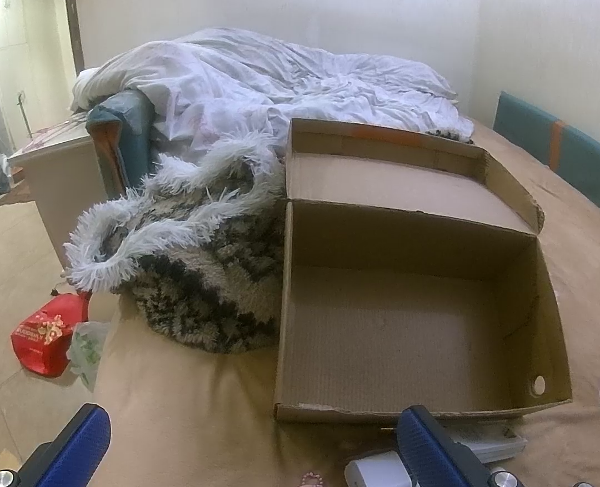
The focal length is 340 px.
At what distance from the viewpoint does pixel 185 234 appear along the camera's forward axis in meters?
0.357

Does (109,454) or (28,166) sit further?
(28,166)

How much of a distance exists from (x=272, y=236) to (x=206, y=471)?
0.250m

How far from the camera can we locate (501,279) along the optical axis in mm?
387

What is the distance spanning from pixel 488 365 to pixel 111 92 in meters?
0.862

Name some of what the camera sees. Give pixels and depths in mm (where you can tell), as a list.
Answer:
- furry patterned blanket (197, 261): 342 mm
- empty cardboard box (553, 317)
- white charger block (378, 482): 209 mm
- red bag (50, 331): 776 mm

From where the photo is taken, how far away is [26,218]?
59.34 inches

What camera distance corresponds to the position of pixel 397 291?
0.384 metres

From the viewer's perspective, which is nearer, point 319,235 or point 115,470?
point 115,470

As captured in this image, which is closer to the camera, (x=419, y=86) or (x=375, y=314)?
(x=375, y=314)

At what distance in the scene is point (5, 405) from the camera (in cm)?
62.6

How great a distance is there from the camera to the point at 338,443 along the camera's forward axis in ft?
0.873

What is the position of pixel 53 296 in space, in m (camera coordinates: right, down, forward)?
(-0.898, 0.159, 1.004)

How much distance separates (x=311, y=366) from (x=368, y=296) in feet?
0.343

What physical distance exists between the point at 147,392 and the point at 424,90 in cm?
169.9

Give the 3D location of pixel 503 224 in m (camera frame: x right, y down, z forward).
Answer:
(0.220, -0.030, 0.325)

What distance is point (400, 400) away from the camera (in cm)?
30.7

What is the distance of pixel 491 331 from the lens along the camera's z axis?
0.363 m
